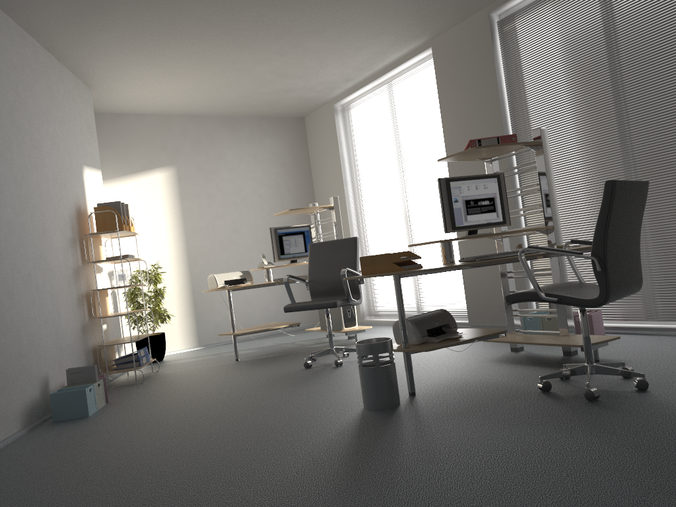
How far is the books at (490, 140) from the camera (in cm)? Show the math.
Endpoints: (466, 146), (517, 138)
Physical span ≈ 36.4 cm
Span in the image = sqrt((517 - 466)^2 + (146 - 138)^2) = 52 px
Focal length ≈ 590 px
Depth = focal length * physical span / span in the image = 590 * 36.4 / 52 = 413.0 cm
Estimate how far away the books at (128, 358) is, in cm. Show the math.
Endpoints: (114, 365), (148, 351)
Physical span ≈ 34.9 cm
Span in the image = sqrt((148 - 114)^2 + (365 - 351)^2) = 37 px
Depth = focal length * physical span / span in the image = 590 * 34.9 / 37 = 556.5 cm
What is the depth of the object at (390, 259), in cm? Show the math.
Endpoints: (360, 262), (420, 256)
Physical span ≈ 37.9 cm
Span in the image = sqrt((420 - 360)^2 + (262 - 256)^2) = 60 px
Depth = focal length * physical span / span in the image = 590 * 37.9 / 60 = 372.7 cm
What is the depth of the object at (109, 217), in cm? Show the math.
Endpoints: (95, 226), (130, 226)
Physical span ≈ 31.8 cm
Span in the image = 130 - 95 = 35 px
Depth = focal length * physical span / span in the image = 590 * 31.8 / 35 = 536.1 cm
